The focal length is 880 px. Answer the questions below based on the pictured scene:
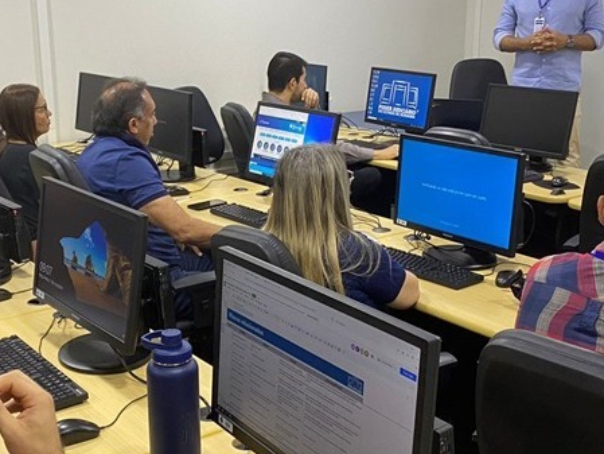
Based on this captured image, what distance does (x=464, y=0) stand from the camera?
7.66m

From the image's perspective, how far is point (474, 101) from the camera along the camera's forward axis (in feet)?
20.2

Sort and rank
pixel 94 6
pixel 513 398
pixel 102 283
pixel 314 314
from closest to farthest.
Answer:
pixel 314 314
pixel 513 398
pixel 102 283
pixel 94 6

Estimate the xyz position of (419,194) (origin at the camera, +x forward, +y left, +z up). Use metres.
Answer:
(3.42, -0.45, 0.12)

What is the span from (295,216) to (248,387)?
95cm

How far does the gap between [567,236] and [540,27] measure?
1.94 m

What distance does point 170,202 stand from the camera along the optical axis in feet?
11.3

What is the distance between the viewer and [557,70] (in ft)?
19.3

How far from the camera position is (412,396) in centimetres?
121

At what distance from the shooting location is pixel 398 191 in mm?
3491

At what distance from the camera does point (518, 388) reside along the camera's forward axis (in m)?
1.71

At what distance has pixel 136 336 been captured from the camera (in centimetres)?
201

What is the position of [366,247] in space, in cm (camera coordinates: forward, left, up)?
(259, -19, -6)

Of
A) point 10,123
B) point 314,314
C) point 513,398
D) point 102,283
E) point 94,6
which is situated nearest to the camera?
point 314,314

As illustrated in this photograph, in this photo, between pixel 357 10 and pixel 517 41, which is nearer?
pixel 517 41

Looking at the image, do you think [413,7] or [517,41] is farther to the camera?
[413,7]

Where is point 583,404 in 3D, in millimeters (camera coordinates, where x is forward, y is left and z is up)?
(1626, -516, -327)

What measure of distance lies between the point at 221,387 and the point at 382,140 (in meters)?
4.45

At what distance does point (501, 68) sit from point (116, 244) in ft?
16.2

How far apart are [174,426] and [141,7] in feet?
15.3

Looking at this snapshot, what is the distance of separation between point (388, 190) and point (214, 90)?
1.50m

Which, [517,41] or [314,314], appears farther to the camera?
[517,41]

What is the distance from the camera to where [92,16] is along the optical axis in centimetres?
564
